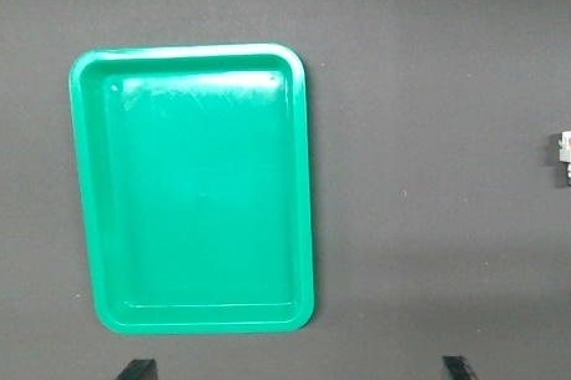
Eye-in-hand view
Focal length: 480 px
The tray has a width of 262 mm.
